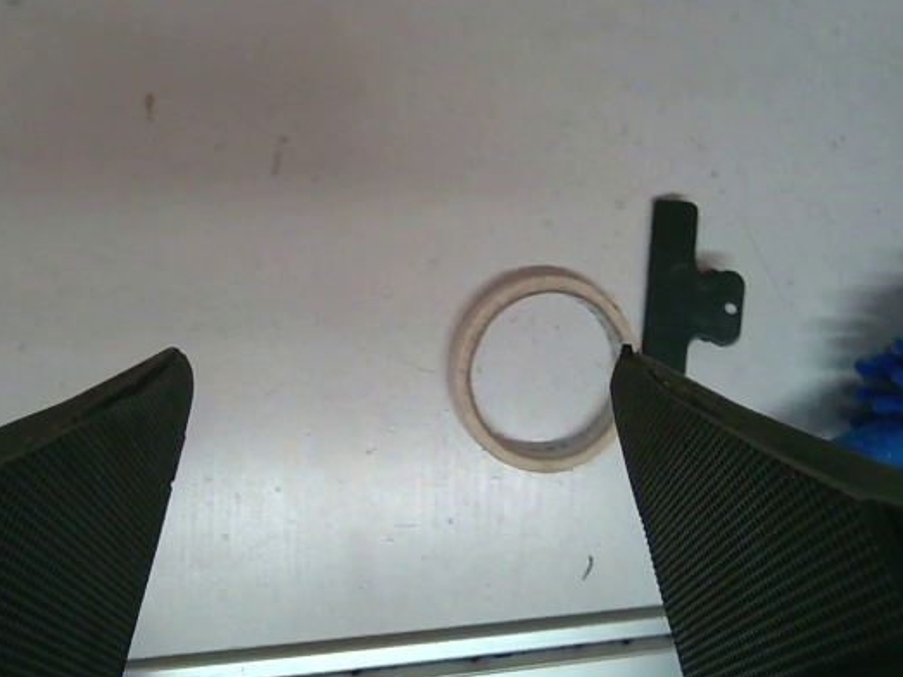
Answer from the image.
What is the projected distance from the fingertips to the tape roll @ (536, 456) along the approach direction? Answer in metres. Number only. 0.061
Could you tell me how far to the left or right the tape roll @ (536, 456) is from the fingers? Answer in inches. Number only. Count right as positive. +2.5
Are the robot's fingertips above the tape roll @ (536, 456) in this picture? yes
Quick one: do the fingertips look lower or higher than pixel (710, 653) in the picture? higher
